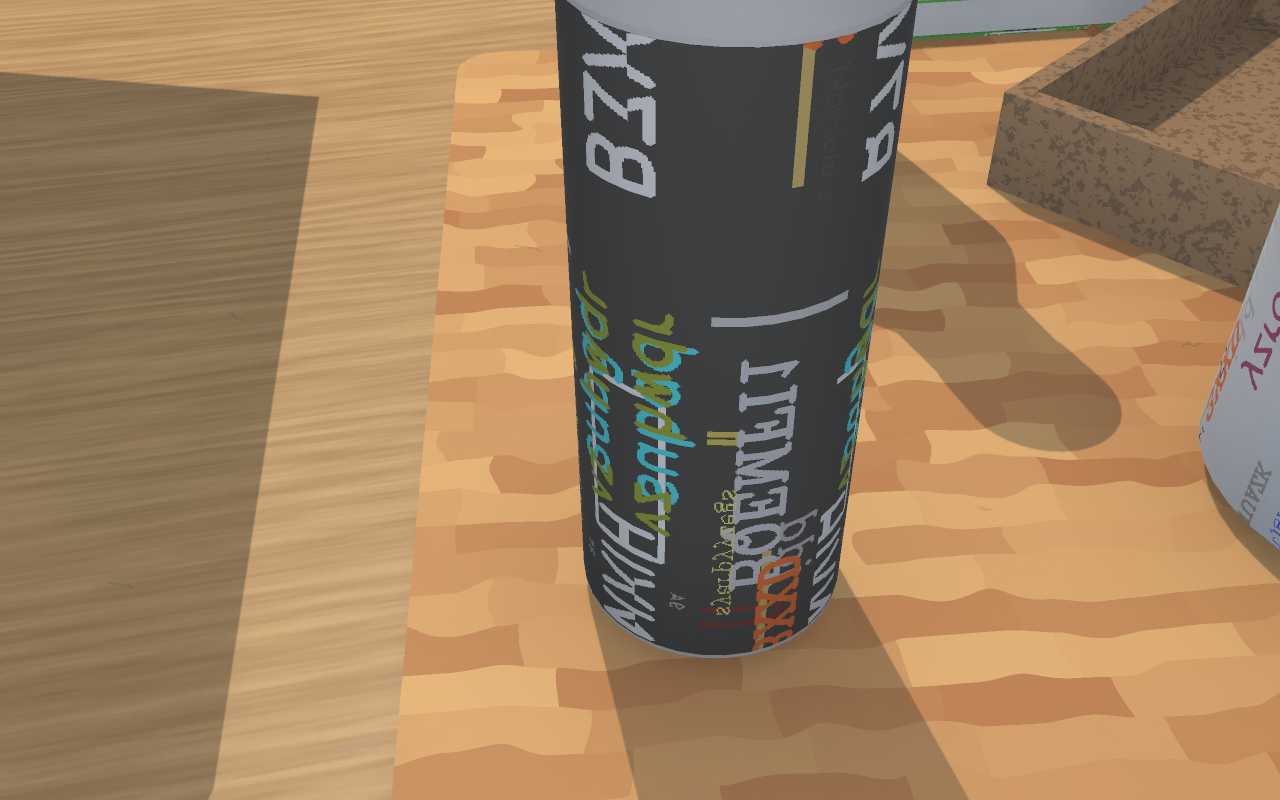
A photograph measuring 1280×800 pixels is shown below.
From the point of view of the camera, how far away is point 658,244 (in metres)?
0.185

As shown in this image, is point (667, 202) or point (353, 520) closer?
point (667, 202)

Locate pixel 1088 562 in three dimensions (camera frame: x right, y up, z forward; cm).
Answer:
(9.5, -3.5, 26.7)

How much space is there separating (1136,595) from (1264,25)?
30.6 cm

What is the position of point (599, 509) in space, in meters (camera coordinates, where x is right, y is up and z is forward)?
(-0.008, -0.020, 0.234)

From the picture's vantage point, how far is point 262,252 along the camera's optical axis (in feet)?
1.189

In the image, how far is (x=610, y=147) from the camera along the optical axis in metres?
0.181

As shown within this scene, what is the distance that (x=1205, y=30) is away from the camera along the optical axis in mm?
448

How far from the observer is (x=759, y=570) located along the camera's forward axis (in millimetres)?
229

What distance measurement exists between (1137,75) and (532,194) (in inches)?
8.16

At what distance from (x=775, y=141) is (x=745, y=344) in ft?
0.114

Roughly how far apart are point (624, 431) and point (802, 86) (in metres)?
0.070

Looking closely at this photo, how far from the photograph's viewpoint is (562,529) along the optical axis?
10.86 inches

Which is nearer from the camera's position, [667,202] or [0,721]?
[667,202]

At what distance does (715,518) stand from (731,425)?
0.071 ft

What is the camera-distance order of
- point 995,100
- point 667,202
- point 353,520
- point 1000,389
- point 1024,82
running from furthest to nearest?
point 995,100
point 1024,82
point 1000,389
point 353,520
point 667,202

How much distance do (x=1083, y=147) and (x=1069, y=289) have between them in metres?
0.045

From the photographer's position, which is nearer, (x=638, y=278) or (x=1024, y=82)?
(x=638, y=278)

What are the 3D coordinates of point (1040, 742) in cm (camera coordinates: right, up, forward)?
(7.4, -6.4, 23.3)

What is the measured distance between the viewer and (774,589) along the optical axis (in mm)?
234

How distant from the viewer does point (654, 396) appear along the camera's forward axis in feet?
0.671

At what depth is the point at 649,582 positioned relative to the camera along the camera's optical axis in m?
0.234

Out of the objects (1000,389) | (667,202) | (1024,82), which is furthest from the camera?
(1024,82)
